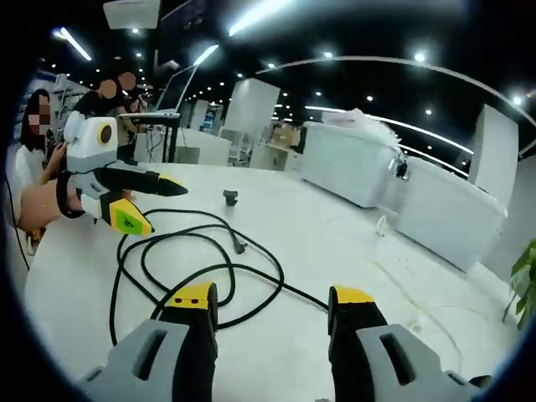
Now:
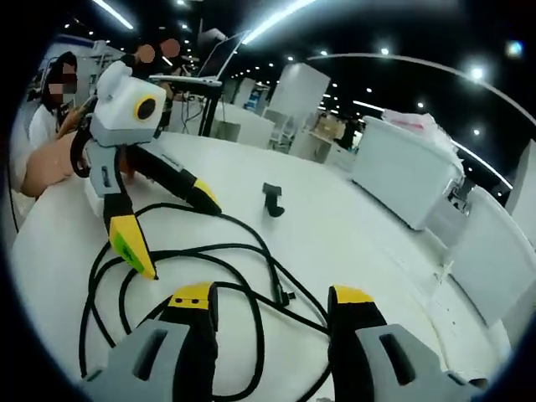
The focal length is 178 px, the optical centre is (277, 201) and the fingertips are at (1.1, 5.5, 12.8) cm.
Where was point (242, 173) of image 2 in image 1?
[206, 186]
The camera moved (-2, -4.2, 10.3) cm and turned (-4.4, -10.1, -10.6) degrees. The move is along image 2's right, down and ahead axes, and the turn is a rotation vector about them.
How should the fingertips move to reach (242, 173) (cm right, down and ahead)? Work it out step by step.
Match in image 1: (206, 186)
Lens distortion: small
With the camera's turn undone = (206, 186) rotated by (4.4, 10.1, 10.6) degrees = (245, 164)
Parallax in y = 164 − 173 = -9 px, too small to triangulate
Depth ≈ 34.8 cm
Right of the camera ≈ -7.0 cm
Down from the camera ≈ -5.5 cm
From the fingertips = (right, down, depth) − fingertips = (-7.0, -5.5, 34.8) − (1.1, 5.5, 12.8) = (-8.1, -11.0, 22.0) cm
Between the fingers? no
